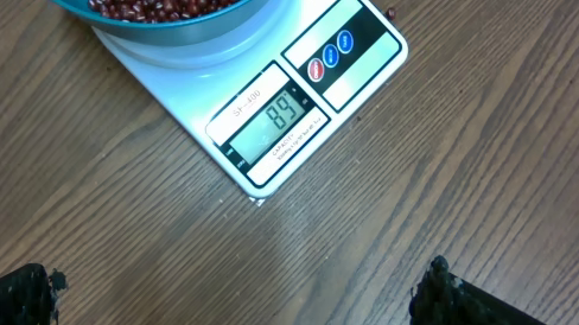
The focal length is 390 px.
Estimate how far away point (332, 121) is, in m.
0.26
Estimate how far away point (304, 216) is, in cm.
26.2
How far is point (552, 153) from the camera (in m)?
0.27
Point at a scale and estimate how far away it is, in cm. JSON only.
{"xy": [261, 89], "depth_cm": 25.5}
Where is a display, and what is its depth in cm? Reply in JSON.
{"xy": [278, 115], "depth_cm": 25.4}
